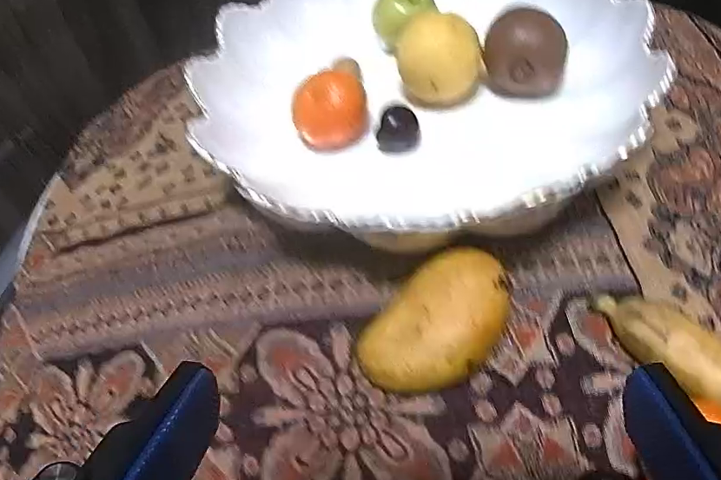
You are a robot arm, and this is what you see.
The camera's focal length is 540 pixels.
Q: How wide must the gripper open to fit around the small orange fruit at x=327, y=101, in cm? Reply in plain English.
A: The true width of the small orange fruit at x=327, y=101 is 4 centimetres.
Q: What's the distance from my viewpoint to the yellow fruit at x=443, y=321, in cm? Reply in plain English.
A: The camera sees the yellow fruit at x=443, y=321 at a depth of 22 centimetres.
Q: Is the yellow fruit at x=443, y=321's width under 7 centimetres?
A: Yes
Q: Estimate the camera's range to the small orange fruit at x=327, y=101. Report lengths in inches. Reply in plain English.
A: In this image, the depth of the small orange fruit at x=327, y=101 is roughly 12 inches.
